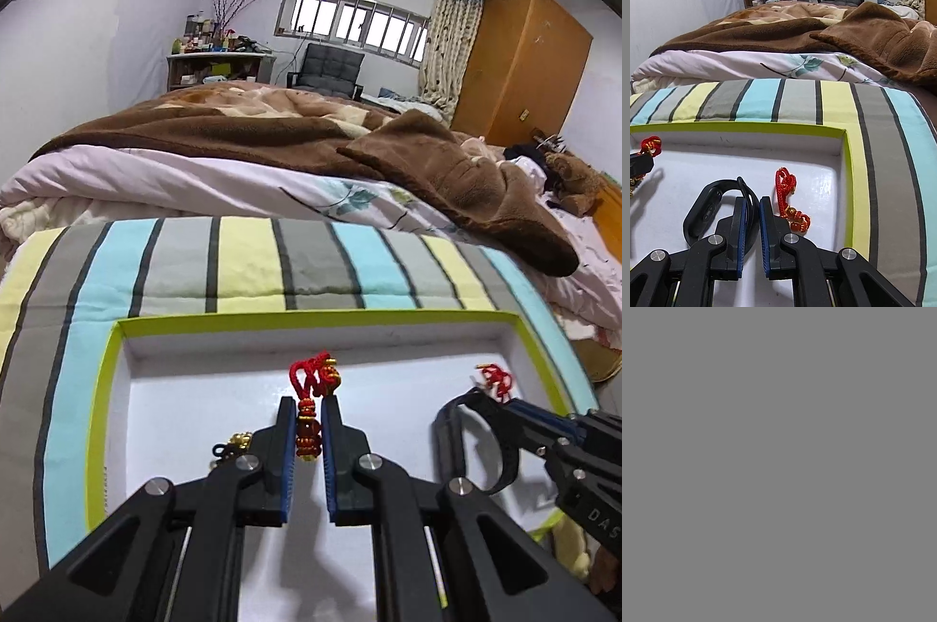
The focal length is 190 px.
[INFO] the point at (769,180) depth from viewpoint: 6.4 inches.
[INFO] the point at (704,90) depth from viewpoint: 10.4 inches.
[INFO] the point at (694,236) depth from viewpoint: 4.5 inches.
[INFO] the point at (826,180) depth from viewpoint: 6.2 inches.
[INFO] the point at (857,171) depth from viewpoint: 6.5 inches.
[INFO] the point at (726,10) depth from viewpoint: 60.3 inches.
